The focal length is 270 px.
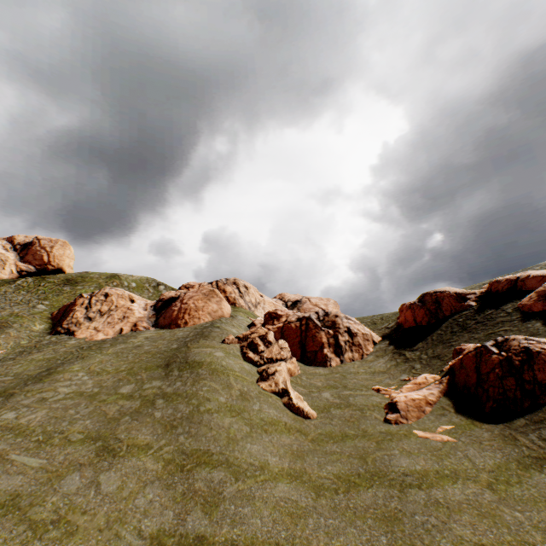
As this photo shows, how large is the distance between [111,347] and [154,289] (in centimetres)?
3495

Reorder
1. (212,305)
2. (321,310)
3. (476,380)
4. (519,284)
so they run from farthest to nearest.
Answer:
(212,305)
(321,310)
(519,284)
(476,380)

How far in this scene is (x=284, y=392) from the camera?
17688mm

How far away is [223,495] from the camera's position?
9.86 metres

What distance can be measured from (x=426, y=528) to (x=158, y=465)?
9.75 meters

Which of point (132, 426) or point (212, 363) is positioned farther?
point (212, 363)

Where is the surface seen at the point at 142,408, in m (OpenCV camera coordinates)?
(-6.96, 7.23, 14.60)

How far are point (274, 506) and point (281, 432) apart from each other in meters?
4.34

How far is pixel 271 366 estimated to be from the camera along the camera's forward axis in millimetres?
19969

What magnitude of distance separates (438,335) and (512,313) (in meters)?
5.45

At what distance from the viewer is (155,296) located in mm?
56000

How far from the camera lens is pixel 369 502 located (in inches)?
376

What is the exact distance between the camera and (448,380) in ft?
55.0

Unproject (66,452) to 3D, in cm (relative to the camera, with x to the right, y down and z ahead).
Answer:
(-876, 761, 1156)

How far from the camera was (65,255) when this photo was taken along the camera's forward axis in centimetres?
6138

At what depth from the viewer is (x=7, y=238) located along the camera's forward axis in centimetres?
5938

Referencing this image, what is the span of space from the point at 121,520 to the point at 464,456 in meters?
13.1

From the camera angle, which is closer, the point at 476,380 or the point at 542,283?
the point at 476,380

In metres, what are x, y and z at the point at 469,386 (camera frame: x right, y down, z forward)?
(11.18, 6.48, 15.52)

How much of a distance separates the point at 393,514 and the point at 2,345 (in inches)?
1450

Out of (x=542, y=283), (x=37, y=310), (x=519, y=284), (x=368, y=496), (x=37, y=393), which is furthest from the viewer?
(x=37, y=310)

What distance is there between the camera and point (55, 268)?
59250 mm

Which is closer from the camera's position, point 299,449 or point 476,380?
point 299,449
